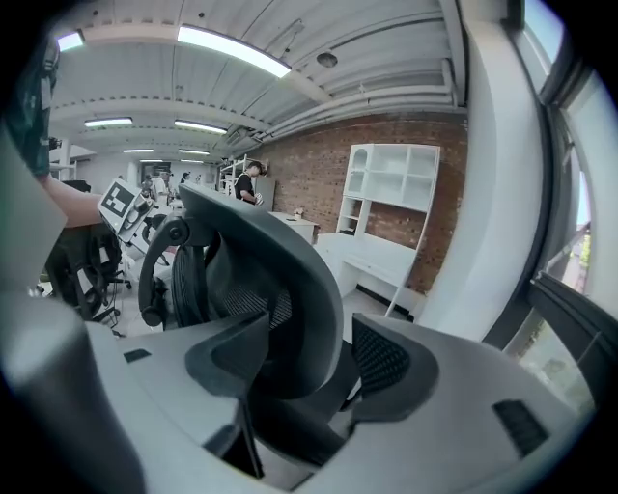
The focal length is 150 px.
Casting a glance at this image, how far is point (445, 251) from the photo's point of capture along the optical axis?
1255 mm

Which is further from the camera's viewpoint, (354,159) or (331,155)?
(331,155)

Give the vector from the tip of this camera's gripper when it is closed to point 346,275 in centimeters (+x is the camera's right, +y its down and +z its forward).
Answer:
(41.9, 31.0, 153.8)

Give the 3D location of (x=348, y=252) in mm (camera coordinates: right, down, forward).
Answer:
(367, 79, 1401)

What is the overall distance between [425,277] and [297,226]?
1831mm

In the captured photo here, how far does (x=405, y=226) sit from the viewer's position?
1.55m

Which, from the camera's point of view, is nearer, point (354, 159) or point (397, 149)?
point (397, 149)

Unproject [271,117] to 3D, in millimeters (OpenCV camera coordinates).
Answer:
(-856, -2807, 2557)

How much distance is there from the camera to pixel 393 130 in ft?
4.66

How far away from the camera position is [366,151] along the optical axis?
1487 millimetres

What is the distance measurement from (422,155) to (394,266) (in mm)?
1226

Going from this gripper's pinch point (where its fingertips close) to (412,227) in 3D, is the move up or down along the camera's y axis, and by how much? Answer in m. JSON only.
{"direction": "up", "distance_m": 0.252}

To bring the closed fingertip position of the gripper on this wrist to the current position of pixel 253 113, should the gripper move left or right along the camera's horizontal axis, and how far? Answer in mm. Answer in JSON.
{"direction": "left", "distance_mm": 1221}

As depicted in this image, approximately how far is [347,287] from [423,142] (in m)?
1.99

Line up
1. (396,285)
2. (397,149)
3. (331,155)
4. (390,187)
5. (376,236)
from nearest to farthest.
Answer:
(396,285) < (397,149) < (390,187) < (376,236) < (331,155)

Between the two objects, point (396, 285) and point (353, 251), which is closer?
point (396, 285)

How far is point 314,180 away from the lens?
7.994 feet

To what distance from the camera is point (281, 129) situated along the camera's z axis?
2472 mm

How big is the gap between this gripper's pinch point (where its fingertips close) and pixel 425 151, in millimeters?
1800

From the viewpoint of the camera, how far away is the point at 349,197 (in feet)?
5.65

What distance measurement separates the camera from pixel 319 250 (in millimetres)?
1678

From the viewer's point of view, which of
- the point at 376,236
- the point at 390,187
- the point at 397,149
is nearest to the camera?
the point at 397,149

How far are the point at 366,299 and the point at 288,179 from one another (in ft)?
8.78

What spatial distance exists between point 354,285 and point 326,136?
95.33 inches

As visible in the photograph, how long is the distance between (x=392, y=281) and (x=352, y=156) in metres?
1.46

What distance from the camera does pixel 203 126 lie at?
216.5 centimetres

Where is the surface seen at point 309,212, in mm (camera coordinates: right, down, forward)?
(-21, -573, 2605)
